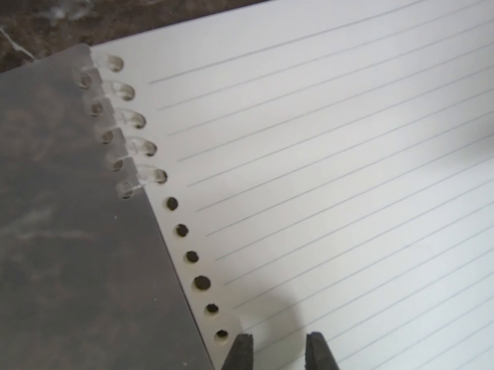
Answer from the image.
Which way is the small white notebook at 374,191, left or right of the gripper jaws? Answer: Right
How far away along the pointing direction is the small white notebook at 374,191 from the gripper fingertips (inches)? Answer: 1.5 inches
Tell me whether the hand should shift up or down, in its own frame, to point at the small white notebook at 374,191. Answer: Up
